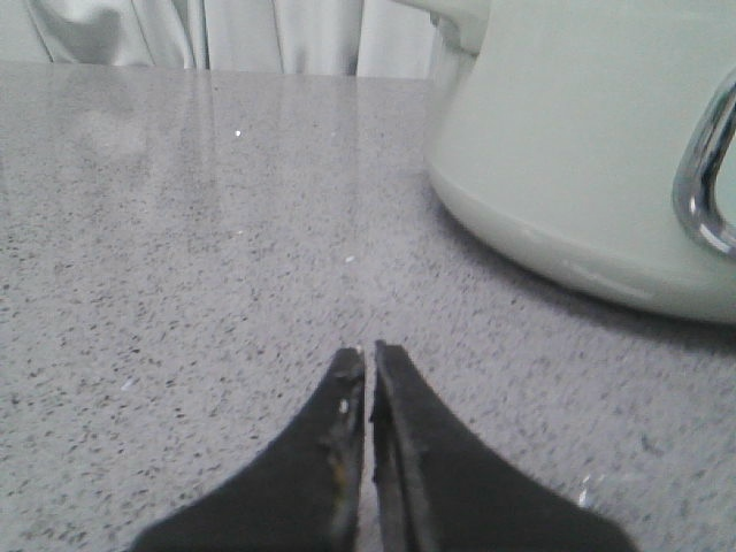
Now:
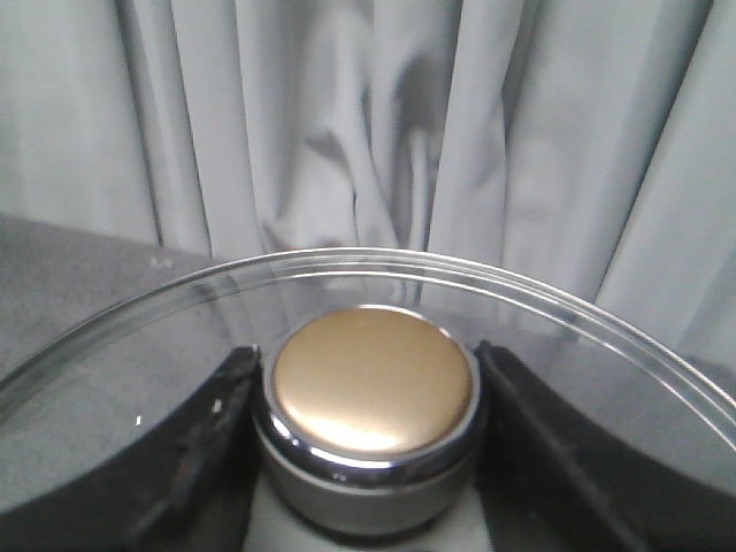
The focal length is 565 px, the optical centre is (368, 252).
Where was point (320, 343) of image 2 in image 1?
out of view
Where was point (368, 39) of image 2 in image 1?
out of view
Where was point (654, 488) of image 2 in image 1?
on the gripper
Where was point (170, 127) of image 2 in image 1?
out of view
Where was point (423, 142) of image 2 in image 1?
out of view
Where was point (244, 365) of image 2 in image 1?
on the gripper
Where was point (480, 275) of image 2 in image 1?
out of view
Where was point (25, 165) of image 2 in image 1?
out of view
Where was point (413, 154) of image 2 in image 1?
out of view
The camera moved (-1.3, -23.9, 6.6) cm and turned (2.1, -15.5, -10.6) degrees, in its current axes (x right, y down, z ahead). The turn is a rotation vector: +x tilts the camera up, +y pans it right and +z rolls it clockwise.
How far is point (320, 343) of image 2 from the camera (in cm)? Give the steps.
Match in image 1: out of view, so can't triangulate
Estimated depth: about 10.8 cm
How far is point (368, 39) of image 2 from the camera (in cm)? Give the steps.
Match in image 1: out of view, so can't triangulate
Estimated depth: about 48.6 cm
